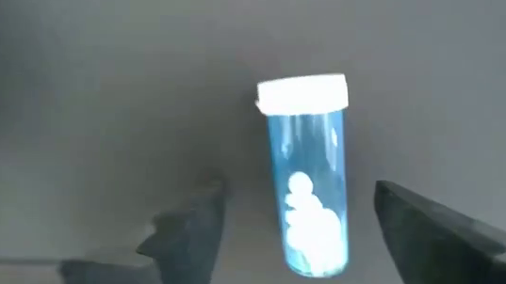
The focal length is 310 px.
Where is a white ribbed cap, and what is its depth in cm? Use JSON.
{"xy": [308, 95], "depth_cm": 8.6}
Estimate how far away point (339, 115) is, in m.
0.093
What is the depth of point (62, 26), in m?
0.101
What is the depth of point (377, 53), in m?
0.114
